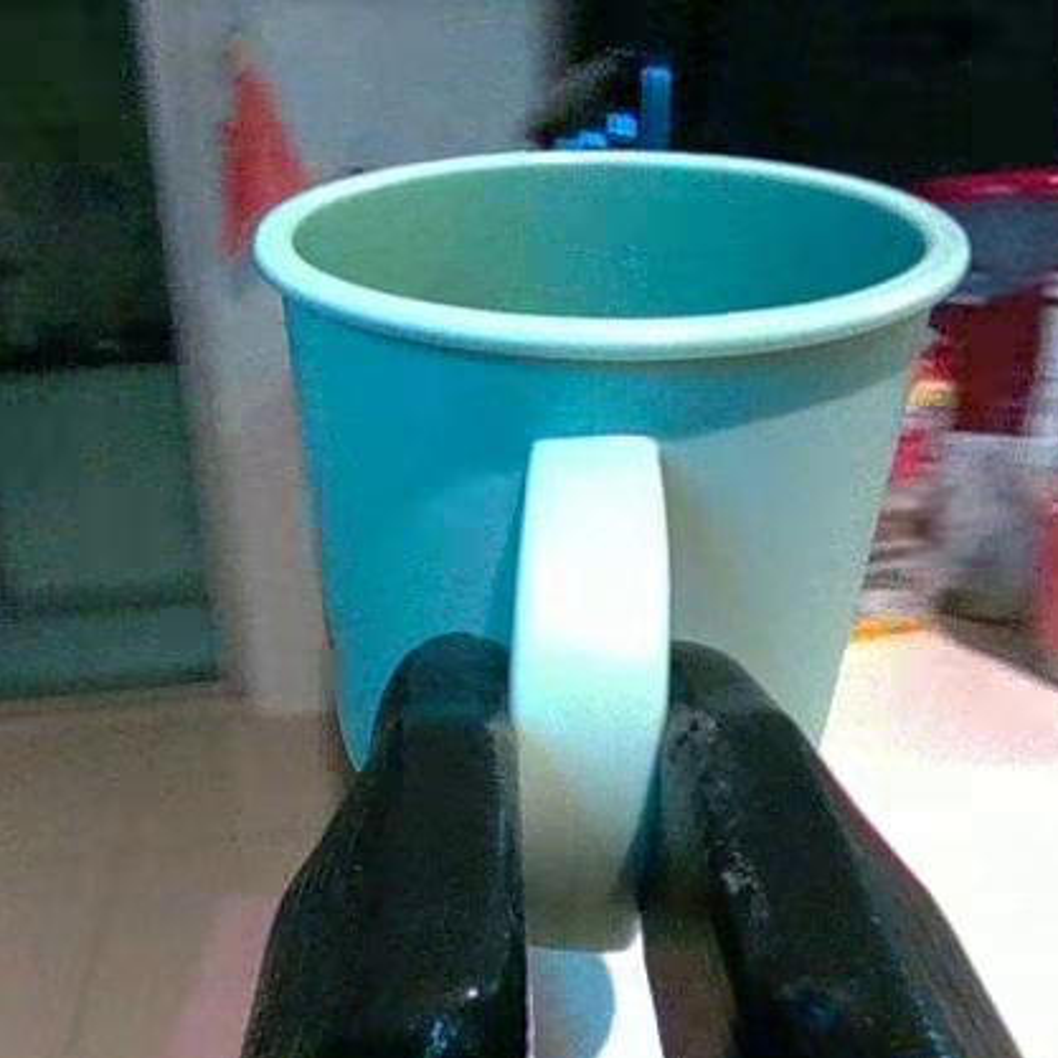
need width of the mug handle seen at <589, 686>
Answer: Width-wise, the mug handle seen at <589, 686> comes in at 0.012 metres.
